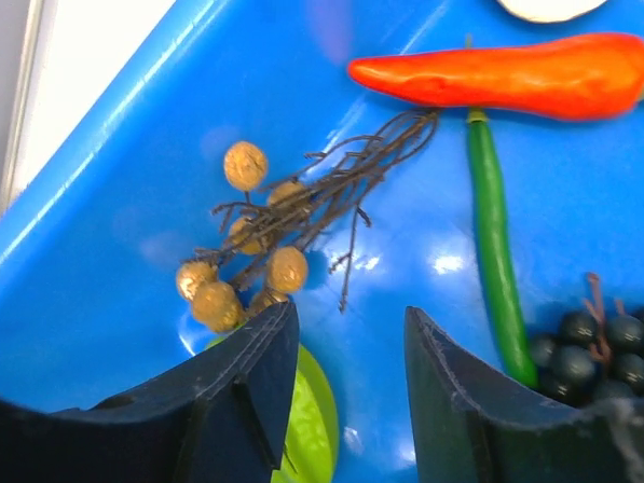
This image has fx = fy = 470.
Question: gripper has to go left to reach the blue bin at column 56, row 321?
Answer: yes

Question: Report the depth value at the blue bin at column 56, row 321. Measure in mm.
Answer: 188

